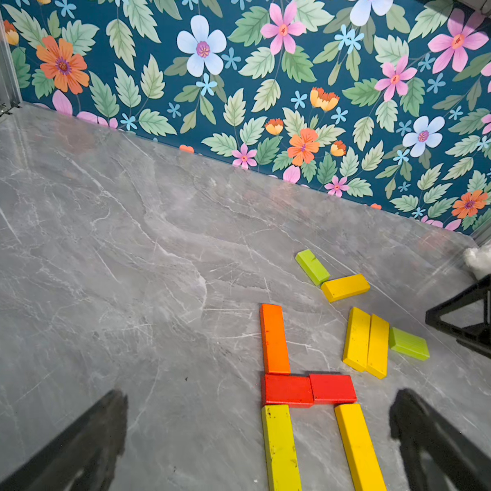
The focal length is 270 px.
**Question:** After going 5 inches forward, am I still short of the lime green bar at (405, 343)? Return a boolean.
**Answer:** True

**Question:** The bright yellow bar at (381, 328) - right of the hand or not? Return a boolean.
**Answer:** True

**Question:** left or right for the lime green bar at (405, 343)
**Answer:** Right.

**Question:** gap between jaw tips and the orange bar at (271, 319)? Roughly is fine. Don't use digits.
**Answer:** Eleven inches.

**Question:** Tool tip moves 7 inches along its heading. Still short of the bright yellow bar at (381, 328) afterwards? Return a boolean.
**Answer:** True

